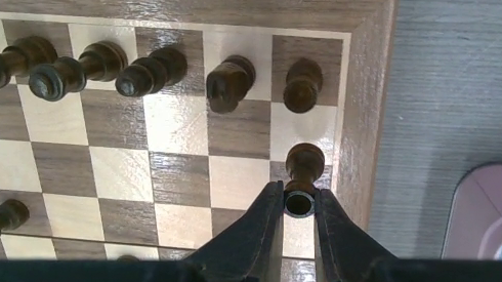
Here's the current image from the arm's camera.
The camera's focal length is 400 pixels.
The dark brown pawn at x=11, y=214 is fixed in place; which horizontal direction should the board square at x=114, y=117 be shifted to reach it?
1) right 2) left
-> 2) left
Considering only width, is the board square narrow enough to pass between fingers opened to 60 millimetres?
1) No 2) Yes
-> 2) Yes
Say whether the board square appears up or down from the dark brown pawn in the image.
1) up 2) down
-> 1) up
